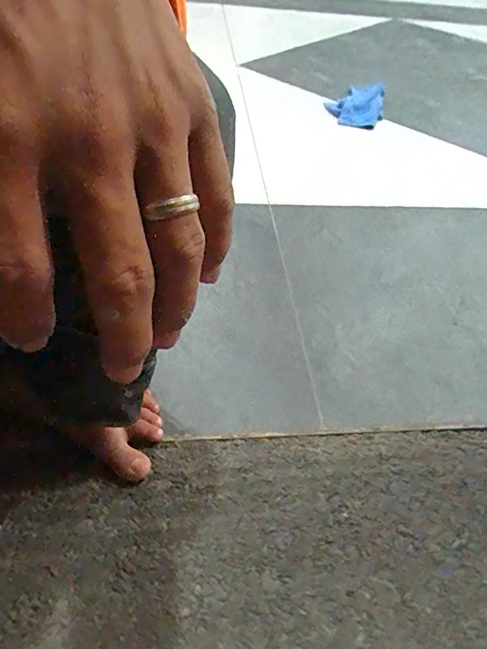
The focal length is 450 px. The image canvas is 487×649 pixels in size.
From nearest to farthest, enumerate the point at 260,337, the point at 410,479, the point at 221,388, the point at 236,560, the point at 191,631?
the point at 191,631 < the point at 236,560 < the point at 410,479 < the point at 221,388 < the point at 260,337

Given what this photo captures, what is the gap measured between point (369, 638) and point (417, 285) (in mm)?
536

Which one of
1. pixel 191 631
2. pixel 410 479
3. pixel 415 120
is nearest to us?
pixel 191 631

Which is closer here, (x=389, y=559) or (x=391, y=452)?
(x=389, y=559)

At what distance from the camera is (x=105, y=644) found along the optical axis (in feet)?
1.238

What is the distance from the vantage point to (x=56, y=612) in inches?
15.38

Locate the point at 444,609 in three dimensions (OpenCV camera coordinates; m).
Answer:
(0.187, 0.265, 0.416)

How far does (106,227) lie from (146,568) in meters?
0.393

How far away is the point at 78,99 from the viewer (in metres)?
0.117

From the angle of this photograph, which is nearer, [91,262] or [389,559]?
[91,262]

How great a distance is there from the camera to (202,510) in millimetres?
463

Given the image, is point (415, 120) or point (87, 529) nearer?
point (87, 529)

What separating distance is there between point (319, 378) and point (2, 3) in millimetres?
546

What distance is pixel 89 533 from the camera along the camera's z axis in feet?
1.441

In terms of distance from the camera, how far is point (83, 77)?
11.8cm

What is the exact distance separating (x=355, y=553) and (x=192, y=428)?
0.218 metres

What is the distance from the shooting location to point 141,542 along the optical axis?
0.437 m

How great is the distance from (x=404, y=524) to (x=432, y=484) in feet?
0.209

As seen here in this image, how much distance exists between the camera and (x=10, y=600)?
1.295 feet

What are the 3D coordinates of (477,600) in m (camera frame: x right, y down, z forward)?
(0.221, 0.260, 0.423)

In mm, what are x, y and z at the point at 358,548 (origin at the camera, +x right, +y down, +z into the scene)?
(115, 225, 450)

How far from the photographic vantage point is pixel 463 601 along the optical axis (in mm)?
422

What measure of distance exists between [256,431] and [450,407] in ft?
0.843
